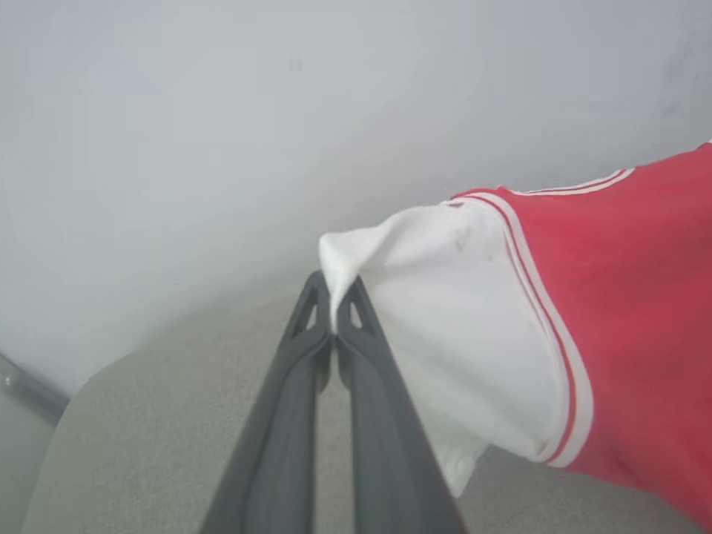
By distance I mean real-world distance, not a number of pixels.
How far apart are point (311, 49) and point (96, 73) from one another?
0.899 ft

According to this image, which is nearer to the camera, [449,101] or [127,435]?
[127,435]

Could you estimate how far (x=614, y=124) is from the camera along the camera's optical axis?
0.689 meters

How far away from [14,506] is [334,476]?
65.9 centimetres

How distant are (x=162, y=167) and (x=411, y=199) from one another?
1.359ft

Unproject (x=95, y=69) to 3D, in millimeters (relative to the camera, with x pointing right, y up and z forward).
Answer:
(-323, 245, 425)

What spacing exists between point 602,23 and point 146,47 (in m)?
0.684

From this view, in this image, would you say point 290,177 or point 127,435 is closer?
point 127,435

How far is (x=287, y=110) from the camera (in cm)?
51.8

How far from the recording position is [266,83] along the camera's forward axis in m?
0.489

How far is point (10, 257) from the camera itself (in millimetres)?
533

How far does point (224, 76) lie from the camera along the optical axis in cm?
47.0

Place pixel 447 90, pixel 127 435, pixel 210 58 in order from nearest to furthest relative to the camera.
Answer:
pixel 127 435 < pixel 210 58 < pixel 447 90

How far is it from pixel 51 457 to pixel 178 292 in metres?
0.316

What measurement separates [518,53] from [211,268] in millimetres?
620

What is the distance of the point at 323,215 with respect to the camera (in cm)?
63.8

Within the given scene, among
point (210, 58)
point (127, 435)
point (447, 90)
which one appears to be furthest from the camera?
point (447, 90)

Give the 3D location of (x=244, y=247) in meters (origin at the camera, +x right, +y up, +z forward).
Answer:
(-0.197, 0.035, 0.635)

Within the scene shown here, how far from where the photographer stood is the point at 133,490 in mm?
333

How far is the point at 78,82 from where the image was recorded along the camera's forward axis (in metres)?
0.427

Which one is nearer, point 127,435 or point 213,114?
point 127,435

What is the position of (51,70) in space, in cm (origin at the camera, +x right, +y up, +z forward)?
(-37.0, 23.8, 41.2)

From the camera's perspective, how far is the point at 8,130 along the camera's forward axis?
0.434 metres
